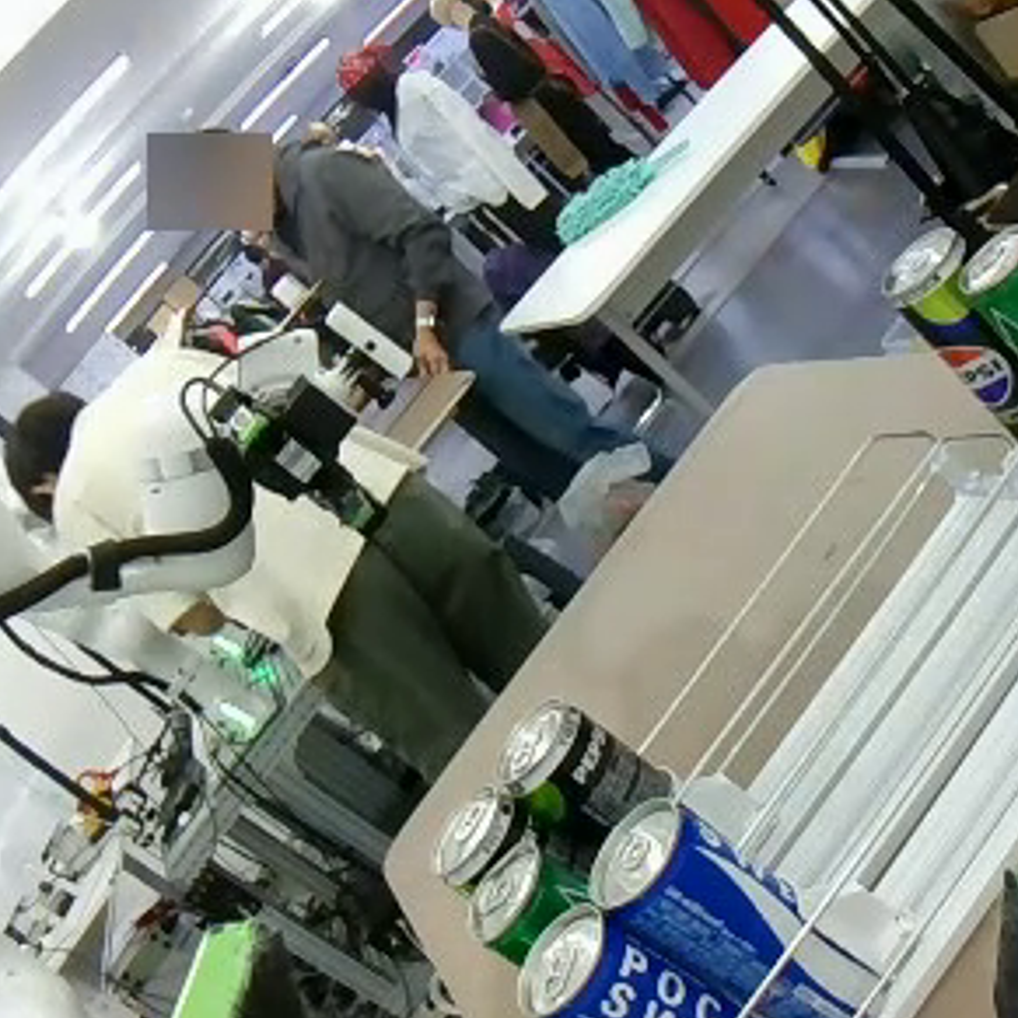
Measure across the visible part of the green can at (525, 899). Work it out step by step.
Actual span ≈ 5.0 cm
Edge pixels: (483, 941), (560, 865)
Apparent span = √((560 - 483)² + (941 - 865)²) = 108 px
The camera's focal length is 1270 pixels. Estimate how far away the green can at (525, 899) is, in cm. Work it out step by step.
Depth = focal length × actual span / apparent span = 1270 × 5.0 / 108 = 58.8 cm
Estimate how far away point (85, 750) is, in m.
3.188
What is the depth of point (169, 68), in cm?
406.7
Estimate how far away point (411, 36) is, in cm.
442.1
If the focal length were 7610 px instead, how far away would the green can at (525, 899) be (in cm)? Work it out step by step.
Depth = focal length × actual span / apparent span = 7610 × 5.0 / 108 = 352.3 cm
